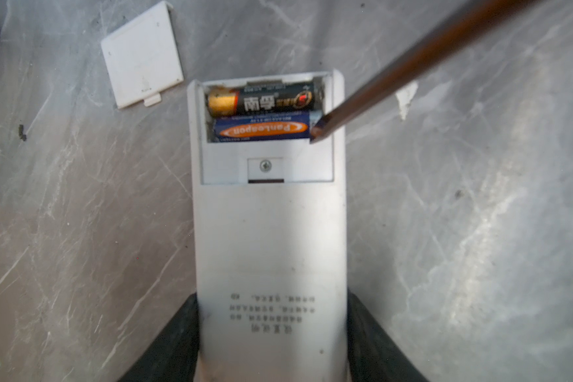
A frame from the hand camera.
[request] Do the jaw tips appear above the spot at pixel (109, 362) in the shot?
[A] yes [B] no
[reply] [A] yes
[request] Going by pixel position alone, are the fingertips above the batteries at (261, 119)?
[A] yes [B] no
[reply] [B] no
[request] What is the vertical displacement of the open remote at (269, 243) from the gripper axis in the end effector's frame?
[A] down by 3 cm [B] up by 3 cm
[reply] [B] up by 3 cm
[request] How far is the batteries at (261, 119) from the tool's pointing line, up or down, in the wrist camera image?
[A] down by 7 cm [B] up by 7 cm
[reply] [B] up by 7 cm
